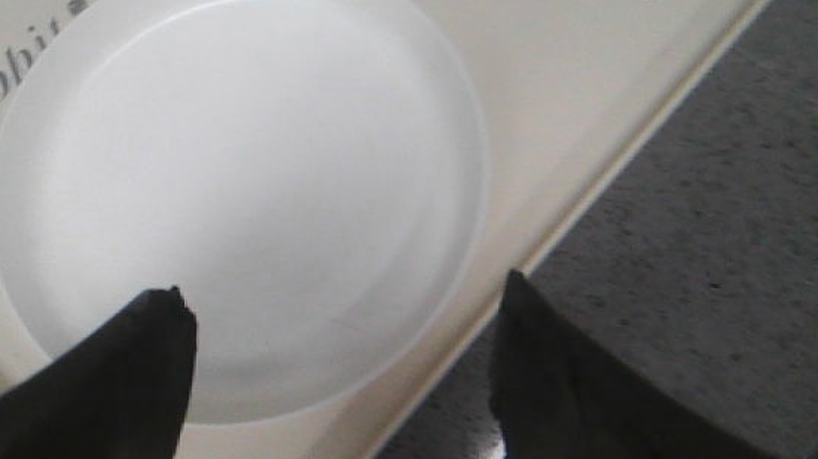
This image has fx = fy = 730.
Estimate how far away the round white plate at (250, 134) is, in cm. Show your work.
Actual size ≈ 18.1 cm
Opposite edges: (26, 80), (458, 280)
Apparent size = √((458 - 26)² + (280 - 80)²) = 476 px
Depth = focal length × actual size / apparent size = 730 × 18.1 / 476 = 27.8 cm
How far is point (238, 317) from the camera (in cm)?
26.9
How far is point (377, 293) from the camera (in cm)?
26.8
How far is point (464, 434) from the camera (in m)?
0.257
